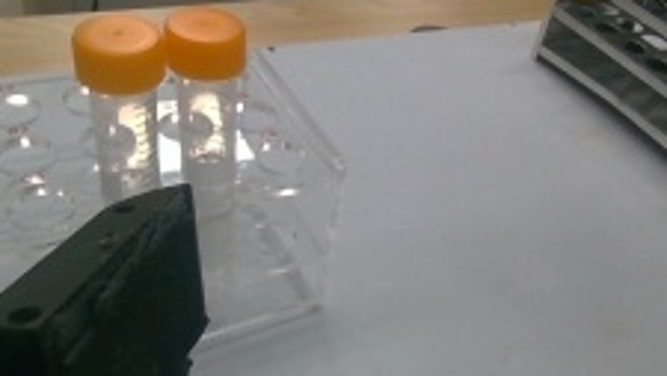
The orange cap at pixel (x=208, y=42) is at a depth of 6.4 in.
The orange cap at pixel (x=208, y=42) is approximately 0.8 in in width.
